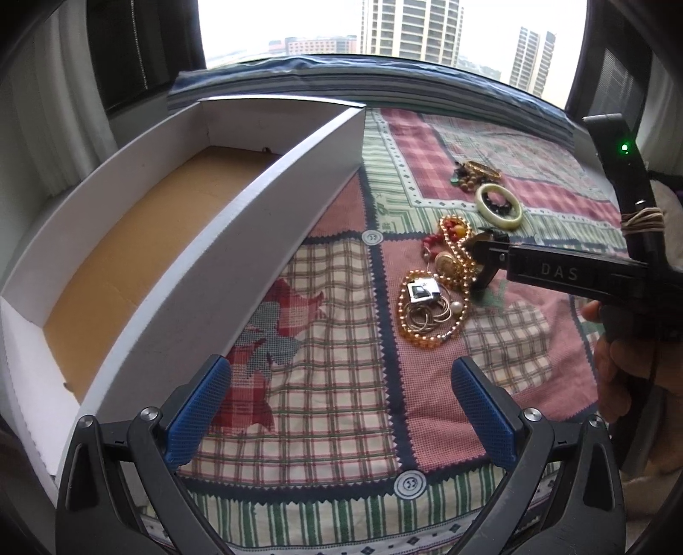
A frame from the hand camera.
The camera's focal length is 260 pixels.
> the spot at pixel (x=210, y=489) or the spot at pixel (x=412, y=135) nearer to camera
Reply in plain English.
The spot at pixel (x=210, y=489), by the look of it.
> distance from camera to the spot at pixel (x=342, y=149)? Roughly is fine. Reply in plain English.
The camera is 28 centimeters from the spot at pixel (x=342, y=149).
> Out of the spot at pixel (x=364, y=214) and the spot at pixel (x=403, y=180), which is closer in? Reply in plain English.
The spot at pixel (x=364, y=214) is closer.
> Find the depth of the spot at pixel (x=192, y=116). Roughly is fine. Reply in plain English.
Around 34 centimeters.
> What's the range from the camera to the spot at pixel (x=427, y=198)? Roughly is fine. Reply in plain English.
Estimated at 33 centimeters.
